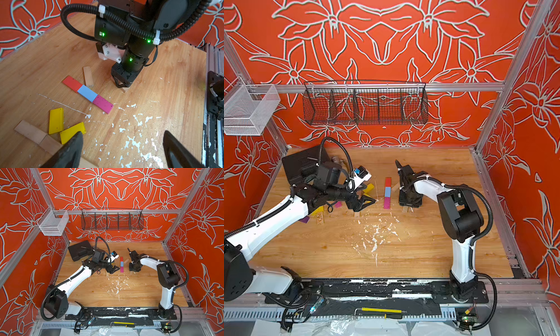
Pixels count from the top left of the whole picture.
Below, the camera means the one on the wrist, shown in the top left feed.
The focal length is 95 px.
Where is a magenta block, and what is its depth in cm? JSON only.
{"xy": [102, 104], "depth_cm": 29.2}
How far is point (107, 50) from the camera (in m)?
0.236
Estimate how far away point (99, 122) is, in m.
0.281
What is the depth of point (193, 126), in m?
0.316
